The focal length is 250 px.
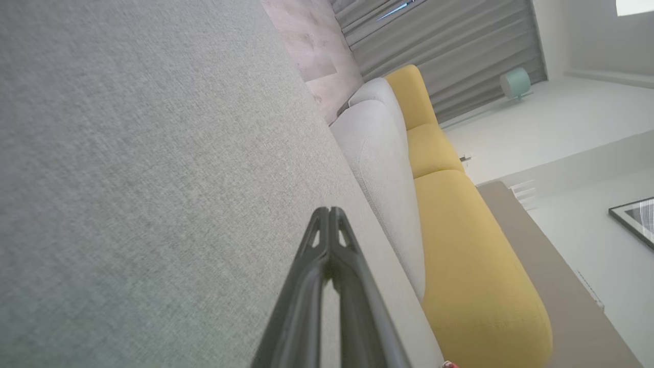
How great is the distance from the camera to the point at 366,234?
1.216 ft

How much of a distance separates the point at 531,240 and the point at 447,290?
0.707 meters

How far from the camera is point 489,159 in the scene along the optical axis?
80.21 inches

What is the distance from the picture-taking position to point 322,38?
2.123 meters

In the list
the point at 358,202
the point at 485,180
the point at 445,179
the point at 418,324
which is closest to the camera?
the point at 358,202

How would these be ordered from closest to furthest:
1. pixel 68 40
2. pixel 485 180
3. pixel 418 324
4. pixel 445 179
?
pixel 68 40 → pixel 418 324 → pixel 445 179 → pixel 485 180

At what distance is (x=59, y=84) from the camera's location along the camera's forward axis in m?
0.106

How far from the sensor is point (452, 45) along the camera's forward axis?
2.973 metres

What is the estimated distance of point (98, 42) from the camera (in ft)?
0.417

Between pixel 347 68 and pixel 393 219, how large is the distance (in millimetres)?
2358

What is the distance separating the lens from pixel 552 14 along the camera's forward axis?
2.554 m

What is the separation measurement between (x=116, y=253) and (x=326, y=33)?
2.694 metres

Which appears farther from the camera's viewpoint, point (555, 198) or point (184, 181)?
point (555, 198)

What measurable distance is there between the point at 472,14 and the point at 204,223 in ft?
12.457

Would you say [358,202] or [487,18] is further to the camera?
[487,18]

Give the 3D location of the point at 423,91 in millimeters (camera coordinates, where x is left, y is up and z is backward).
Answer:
(-989, 1061, -2549)

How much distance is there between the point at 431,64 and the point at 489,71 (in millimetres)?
699

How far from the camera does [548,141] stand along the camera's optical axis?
1835mm

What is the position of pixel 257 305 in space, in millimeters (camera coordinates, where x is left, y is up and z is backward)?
(45, -73, -162)

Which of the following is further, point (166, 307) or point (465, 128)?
point (465, 128)

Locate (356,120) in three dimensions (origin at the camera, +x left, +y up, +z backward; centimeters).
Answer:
(-12.1, 30.5, -103.0)

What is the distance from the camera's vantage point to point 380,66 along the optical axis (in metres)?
3.261

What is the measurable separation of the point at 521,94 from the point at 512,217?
204.9 centimetres
